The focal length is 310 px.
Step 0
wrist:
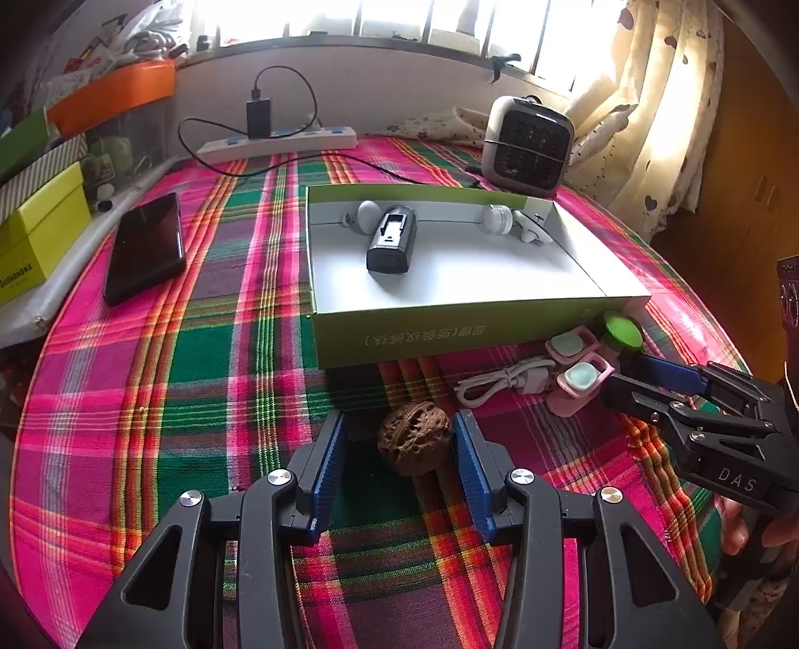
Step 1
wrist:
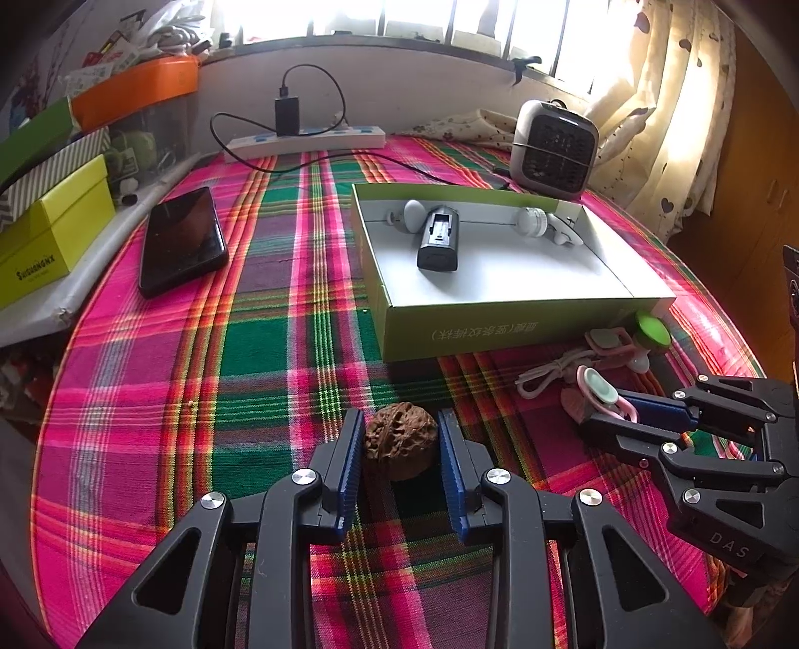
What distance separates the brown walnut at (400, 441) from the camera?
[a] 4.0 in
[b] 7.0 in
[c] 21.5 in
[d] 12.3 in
a
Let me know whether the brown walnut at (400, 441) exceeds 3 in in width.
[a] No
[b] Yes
a
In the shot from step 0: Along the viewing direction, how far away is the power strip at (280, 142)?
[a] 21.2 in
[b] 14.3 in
b
